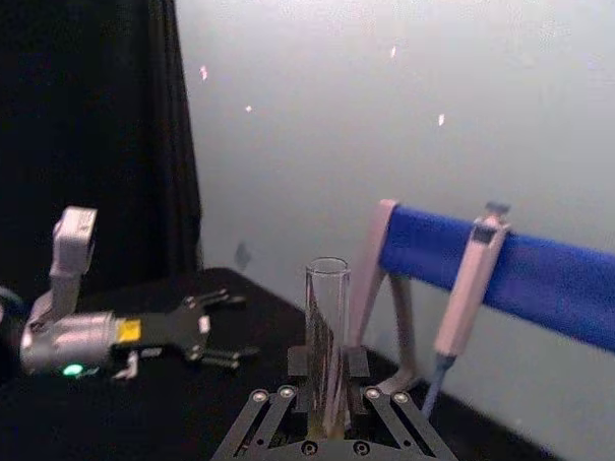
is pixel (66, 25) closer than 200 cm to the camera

Yes.

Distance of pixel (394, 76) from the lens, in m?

0.525 m.

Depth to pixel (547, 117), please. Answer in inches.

15.6 in.

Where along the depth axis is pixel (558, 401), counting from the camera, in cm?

43.6 cm.

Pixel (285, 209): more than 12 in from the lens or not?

Yes.

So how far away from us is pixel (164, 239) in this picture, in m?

1.021 m.

